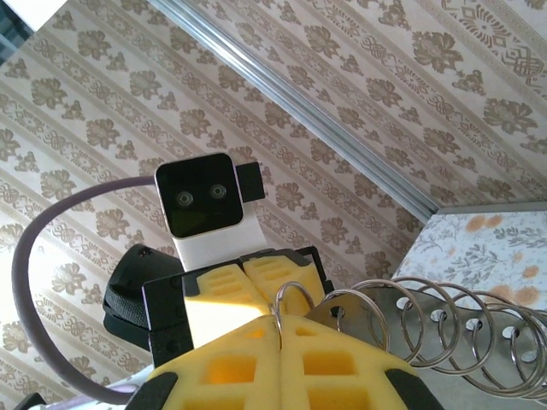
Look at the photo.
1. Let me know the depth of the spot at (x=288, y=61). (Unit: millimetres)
677 millimetres
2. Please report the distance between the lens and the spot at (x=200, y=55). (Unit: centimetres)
75.8 centimetres
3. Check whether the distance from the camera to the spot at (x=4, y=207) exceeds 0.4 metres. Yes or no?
yes
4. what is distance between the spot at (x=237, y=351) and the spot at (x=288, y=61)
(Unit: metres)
0.688 metres
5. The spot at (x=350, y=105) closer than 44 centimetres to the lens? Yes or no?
no
